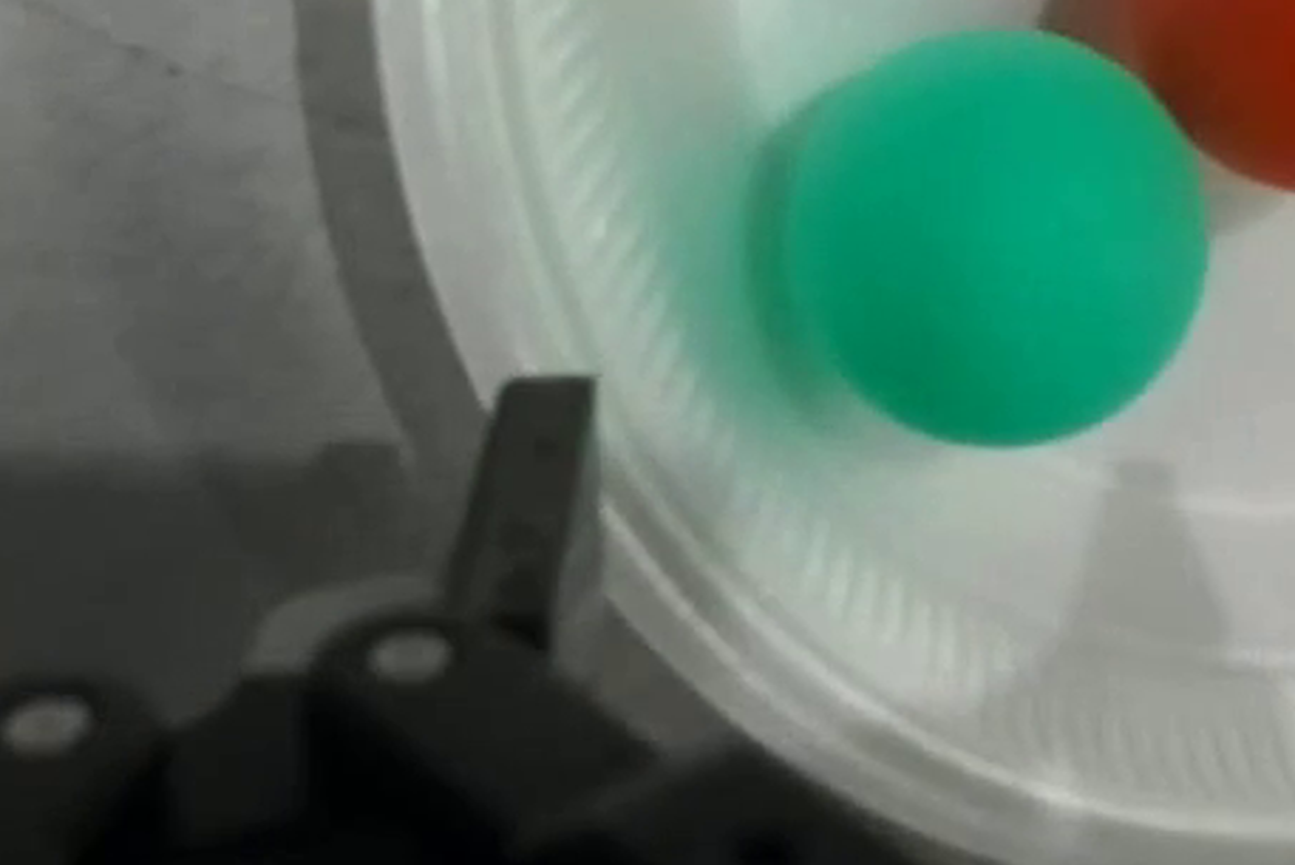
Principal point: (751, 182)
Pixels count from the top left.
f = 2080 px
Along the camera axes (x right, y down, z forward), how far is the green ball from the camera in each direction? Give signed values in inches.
0.9, 0.2, 7.6
